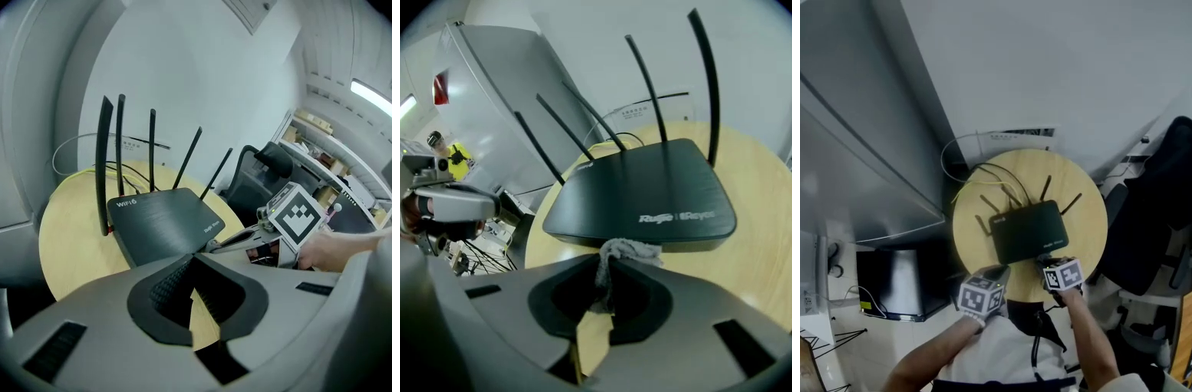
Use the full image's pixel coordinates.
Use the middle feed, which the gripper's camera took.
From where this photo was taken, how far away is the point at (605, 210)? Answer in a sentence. The point at (605, 210) has a depth from the camera of 14.0cm.
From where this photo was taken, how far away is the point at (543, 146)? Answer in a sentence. The point at (543, 146) has a depth from the camera of 41.0cm.
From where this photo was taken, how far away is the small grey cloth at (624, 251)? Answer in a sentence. The small grey cloth at (624, 251) has a depth from the camera of 10.6cm.
